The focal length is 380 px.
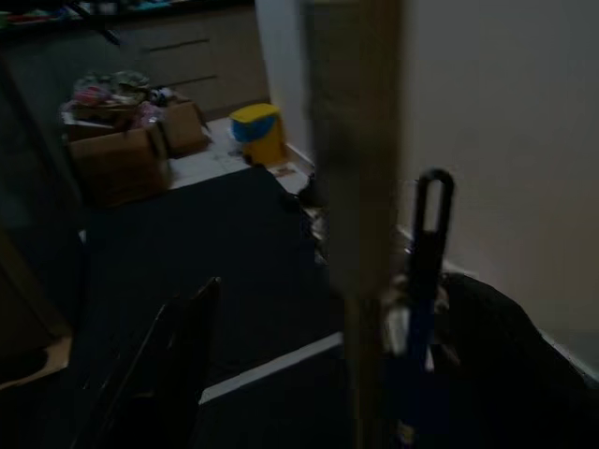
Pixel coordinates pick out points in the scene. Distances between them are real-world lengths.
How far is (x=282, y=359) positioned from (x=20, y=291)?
2.069 ft

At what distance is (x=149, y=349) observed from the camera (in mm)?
76

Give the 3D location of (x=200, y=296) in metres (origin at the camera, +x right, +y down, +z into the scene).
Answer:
(-0.025, 0.019, 0.096)

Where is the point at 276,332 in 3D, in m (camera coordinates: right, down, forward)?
(-0.053, 0.274, 0.934)

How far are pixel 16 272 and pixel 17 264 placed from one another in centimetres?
2.2

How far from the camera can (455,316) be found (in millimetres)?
101

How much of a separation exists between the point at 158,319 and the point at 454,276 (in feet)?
0.252

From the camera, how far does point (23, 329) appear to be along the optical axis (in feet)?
3.034

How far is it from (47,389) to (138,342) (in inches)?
41.24

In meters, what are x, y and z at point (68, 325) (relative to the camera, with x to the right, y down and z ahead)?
(-0.585, 0.265, 0.966)

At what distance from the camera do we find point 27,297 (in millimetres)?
895

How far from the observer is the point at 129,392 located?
0.067m

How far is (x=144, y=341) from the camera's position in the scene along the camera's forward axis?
0.254 ft

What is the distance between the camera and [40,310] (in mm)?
918

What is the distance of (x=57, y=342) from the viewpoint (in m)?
0.970

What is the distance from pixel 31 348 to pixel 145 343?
3.684 ft

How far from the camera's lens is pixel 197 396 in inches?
3.52
